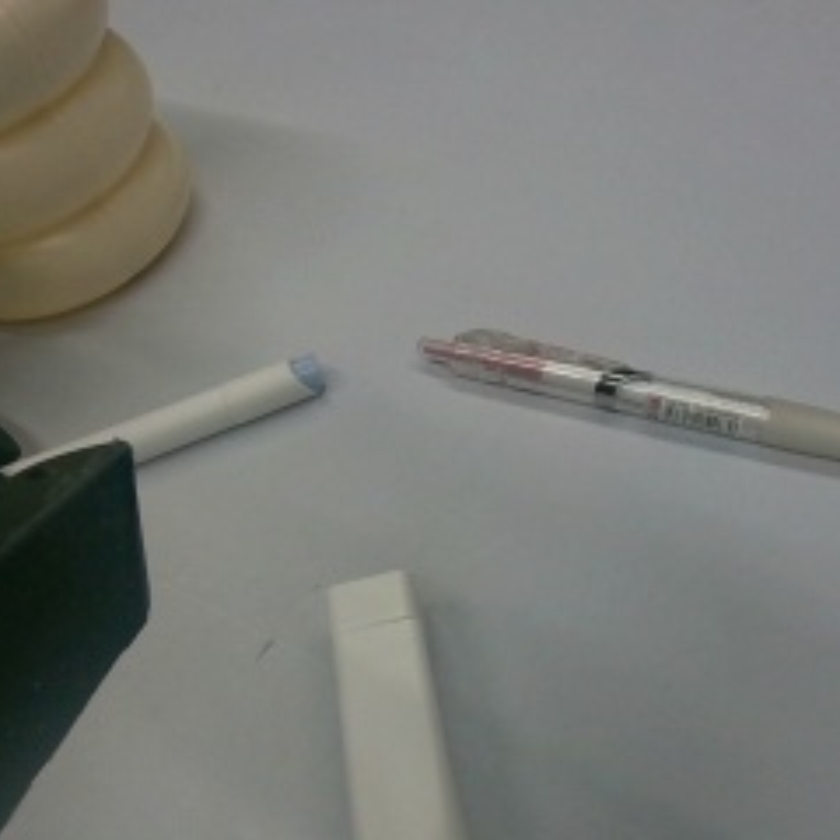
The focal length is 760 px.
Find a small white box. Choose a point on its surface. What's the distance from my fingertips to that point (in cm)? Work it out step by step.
Where the fingertips would meet: pixel (496, 463), depth: about 11.2 cm
Small white box: pixel (393, 698), depth: about 14.7 cm
Ahead = object depth - fingertip depth = 14.7 - 11.2 = 3.5 cm
Right of the fingertips: about -1.7 cm
Down from the fingertips: about 4.8 cm
Total distance = sqrt(ahead^2 + right^2 + down^2) = sqrt(3.5^2 + (-1.7)^2 + 4.8^2) = 6.2 cm
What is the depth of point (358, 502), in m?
0.199
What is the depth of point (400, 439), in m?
0.210
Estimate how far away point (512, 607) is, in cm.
17.6
